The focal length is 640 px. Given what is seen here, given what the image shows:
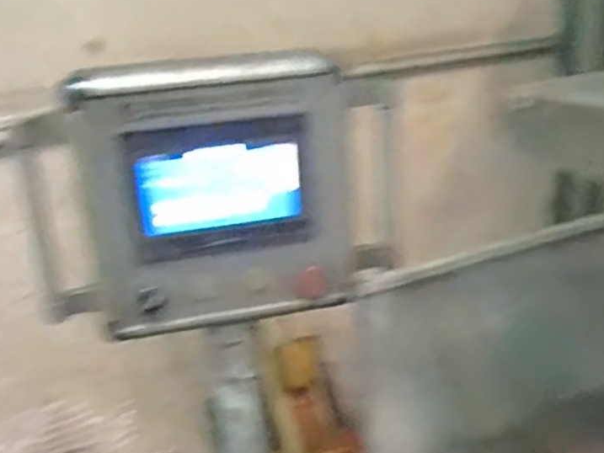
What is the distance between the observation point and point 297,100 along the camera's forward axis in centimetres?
67.2

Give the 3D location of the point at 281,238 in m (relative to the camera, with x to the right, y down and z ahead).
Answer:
(-0.023, 0.014, 0.718)

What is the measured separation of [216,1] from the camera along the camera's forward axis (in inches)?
61.38

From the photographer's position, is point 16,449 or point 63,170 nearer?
point 63,170

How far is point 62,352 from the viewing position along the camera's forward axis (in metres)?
1.477

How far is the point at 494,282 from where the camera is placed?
72.8 cm

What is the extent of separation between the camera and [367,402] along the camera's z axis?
733 mm

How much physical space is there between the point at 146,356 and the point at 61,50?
0.773 metres

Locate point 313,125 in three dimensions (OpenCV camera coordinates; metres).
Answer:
(0.013, -0.109, 0.685)

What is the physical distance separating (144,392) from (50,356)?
0.246 meters

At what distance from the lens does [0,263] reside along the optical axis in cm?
136.7

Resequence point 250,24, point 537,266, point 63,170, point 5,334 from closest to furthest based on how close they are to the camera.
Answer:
point 63,170 → point 537,266 → point 5,334 → point 250,24

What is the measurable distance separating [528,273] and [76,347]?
110.8 cm

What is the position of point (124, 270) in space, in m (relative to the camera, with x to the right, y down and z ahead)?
(-0.196, 0.049, 0.699)

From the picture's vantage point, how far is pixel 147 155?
2.133ft

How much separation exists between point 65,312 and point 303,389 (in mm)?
942

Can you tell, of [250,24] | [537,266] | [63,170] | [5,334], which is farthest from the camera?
[250,24]

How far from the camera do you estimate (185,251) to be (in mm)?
703

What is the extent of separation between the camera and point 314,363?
5.177 ft

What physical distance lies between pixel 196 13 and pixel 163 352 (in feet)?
2.768

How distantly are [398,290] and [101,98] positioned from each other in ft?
1.188

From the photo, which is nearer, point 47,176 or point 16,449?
point 47,176

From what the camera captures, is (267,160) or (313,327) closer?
(267,160)
